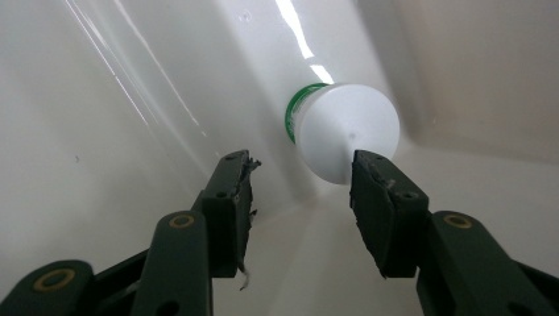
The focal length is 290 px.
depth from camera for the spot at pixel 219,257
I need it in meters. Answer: Its depth is about 0.078m.
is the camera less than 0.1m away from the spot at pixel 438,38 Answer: no
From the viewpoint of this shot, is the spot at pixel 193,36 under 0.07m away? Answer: no
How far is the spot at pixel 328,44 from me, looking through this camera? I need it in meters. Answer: Roughly 0.156m from the viewpoint.
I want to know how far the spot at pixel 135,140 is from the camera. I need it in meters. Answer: Its depth is about 0.155m.
